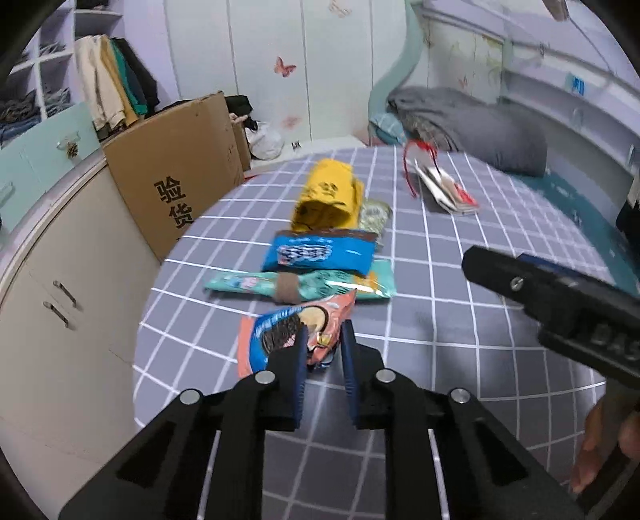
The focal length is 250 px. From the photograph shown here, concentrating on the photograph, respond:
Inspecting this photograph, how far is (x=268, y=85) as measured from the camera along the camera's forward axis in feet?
3.554

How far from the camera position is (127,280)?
2.336 ft

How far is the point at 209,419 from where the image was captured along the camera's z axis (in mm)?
63

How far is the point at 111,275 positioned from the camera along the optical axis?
0.622m

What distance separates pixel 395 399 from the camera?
0.209 feet

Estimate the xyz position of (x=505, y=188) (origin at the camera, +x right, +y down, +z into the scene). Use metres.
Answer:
(0.280, -0.121, 0.285)

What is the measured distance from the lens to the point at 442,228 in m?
0.230

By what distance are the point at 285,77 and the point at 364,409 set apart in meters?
1.512

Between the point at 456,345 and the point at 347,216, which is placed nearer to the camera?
the point at 456,345

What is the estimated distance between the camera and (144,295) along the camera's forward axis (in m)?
0.816

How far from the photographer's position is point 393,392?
6.7 centimetres

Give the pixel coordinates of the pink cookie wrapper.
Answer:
[280,340]

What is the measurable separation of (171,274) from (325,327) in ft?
0.579

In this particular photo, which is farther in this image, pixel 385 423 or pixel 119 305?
pixel 119 305

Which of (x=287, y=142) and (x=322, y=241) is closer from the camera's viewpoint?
(x=322, y=241)

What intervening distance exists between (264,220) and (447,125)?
101.1 centimetres

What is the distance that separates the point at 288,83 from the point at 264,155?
473 millimetres

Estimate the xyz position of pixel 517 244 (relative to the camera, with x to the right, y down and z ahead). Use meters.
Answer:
(0.211, -0.026, 0.205)
